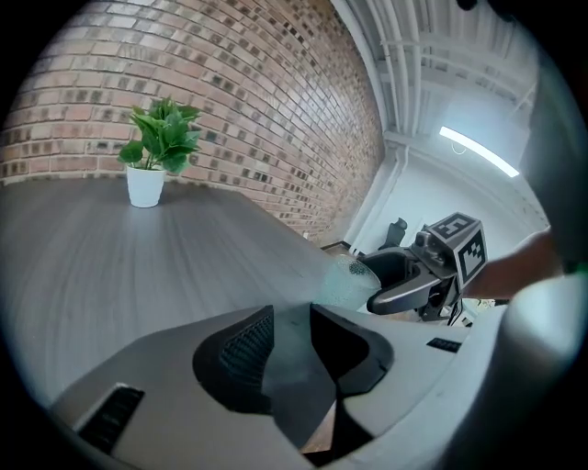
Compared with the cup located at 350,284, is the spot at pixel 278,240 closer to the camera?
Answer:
nope
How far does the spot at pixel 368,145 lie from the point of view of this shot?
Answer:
1.66 metres
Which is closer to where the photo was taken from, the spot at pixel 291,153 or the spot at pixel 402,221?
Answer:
the spot at pixel 291,153
